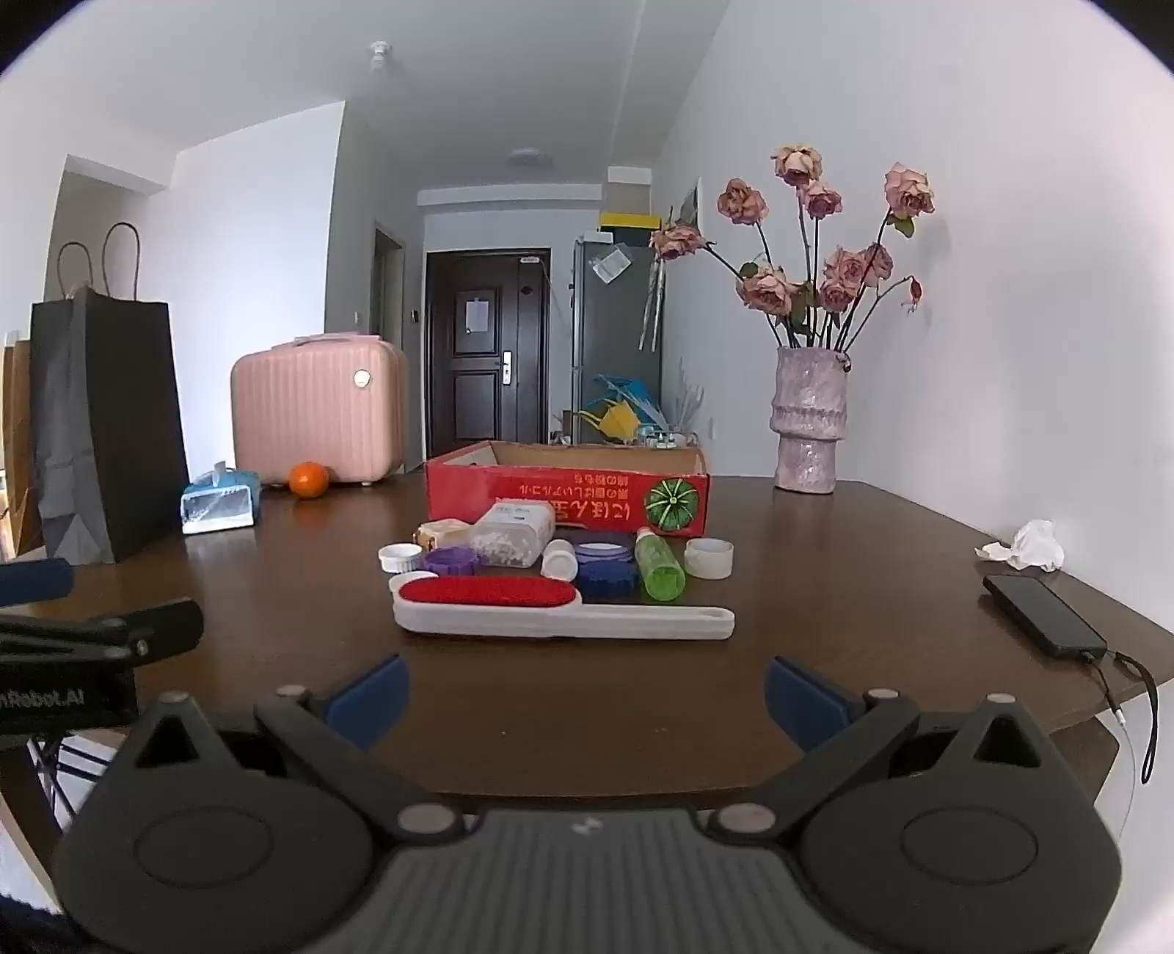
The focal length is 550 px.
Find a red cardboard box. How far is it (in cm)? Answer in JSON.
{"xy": [596, 485], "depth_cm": 59.9}
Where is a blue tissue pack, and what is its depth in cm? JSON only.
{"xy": [221, 498], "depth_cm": 58.6}
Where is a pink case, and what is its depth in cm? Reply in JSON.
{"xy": [323, 398], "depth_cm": 78.7}
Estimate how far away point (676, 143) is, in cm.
261.8
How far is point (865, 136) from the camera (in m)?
0.818
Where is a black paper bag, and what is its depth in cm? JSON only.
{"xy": [128, 415], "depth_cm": 49.1}
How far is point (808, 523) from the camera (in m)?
0.672
